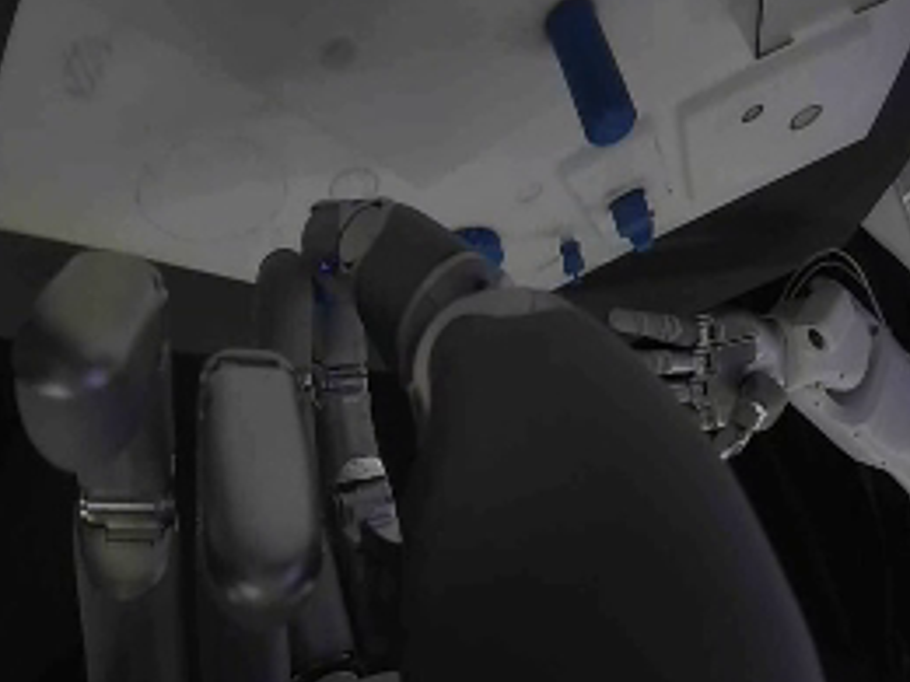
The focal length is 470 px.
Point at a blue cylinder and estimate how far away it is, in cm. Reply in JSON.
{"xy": [607, 110], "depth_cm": 11.5}
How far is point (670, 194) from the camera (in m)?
0.282
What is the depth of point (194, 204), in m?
0.172
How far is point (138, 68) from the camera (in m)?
0.109
